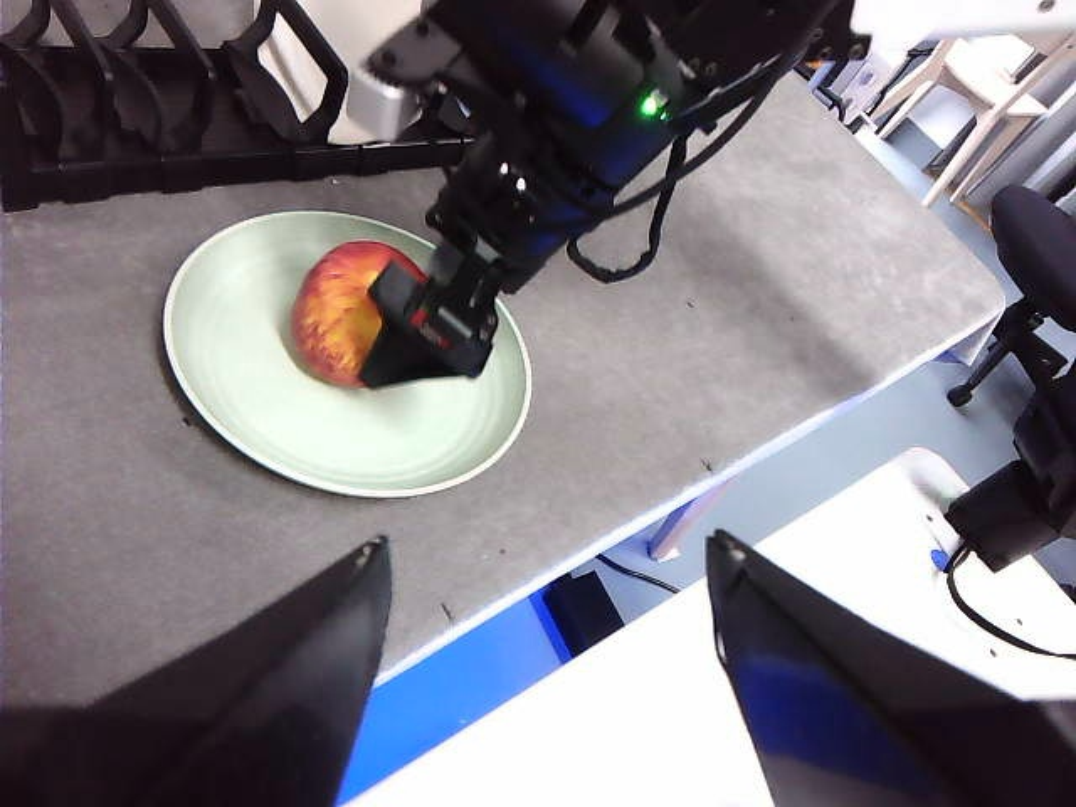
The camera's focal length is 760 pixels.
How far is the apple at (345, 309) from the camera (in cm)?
40.1
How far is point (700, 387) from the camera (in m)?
0.564
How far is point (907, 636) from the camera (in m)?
0.502
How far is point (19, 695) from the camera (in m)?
0.285
